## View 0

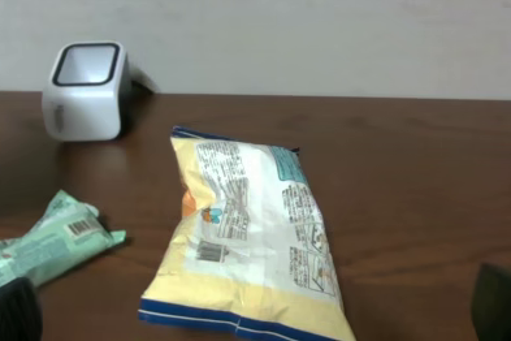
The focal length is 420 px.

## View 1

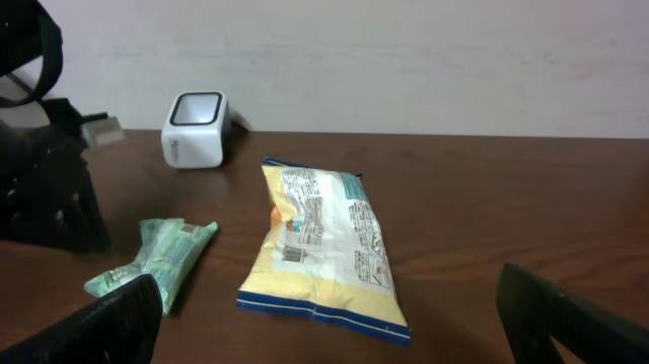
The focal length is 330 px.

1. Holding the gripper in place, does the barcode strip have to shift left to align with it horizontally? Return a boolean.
false
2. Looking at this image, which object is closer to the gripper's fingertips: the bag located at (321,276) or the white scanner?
bag
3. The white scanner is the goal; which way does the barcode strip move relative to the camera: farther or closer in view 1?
farther
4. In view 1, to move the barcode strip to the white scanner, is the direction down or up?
up
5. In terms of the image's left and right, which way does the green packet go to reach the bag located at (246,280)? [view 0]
right
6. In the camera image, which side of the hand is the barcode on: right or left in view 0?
left
